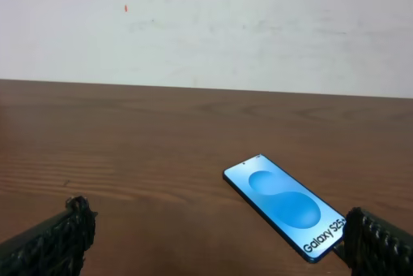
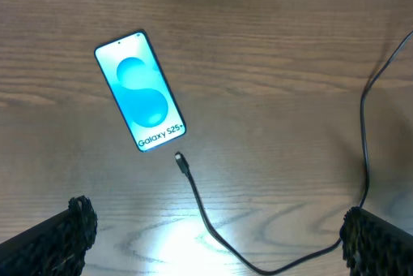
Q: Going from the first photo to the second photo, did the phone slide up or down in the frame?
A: up
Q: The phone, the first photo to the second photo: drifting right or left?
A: left
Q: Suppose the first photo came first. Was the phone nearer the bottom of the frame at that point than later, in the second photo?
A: yes
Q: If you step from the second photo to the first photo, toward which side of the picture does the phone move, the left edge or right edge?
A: right edge
